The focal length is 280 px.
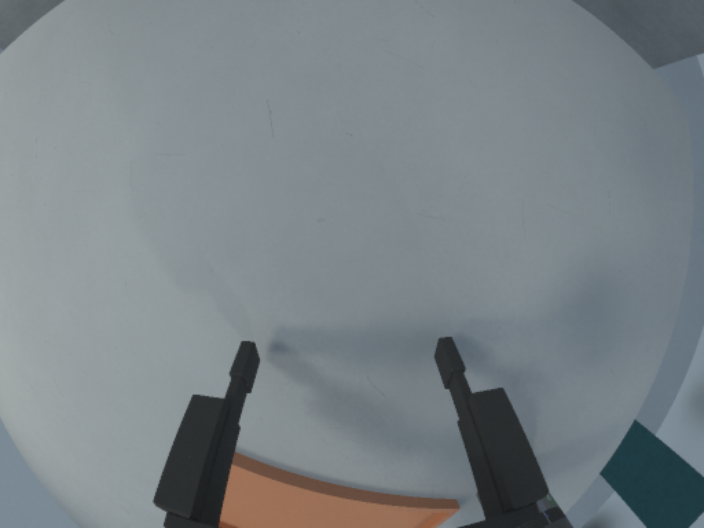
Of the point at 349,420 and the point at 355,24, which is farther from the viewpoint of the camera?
the point at 349,420

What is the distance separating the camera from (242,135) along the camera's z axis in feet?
0.380

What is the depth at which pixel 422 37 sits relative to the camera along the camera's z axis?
109 millimetres

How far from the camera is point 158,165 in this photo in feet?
0.378

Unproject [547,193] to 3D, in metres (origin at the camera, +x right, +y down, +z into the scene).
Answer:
(0.111, -0.040, 0.127)

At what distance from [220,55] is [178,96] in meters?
0.032

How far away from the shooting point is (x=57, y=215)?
0.113m

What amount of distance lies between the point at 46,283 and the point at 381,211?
0.257 m

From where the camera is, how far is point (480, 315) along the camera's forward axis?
0.448ft

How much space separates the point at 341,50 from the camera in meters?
0.110

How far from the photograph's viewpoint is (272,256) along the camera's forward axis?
126 mm

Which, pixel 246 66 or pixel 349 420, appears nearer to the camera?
pixel 246 66

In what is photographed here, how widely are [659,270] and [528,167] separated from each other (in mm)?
199

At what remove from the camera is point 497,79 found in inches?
4.51

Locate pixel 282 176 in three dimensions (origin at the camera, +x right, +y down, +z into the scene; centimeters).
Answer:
(-3.2, -4.0, 12.0)

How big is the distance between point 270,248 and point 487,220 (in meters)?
0.108
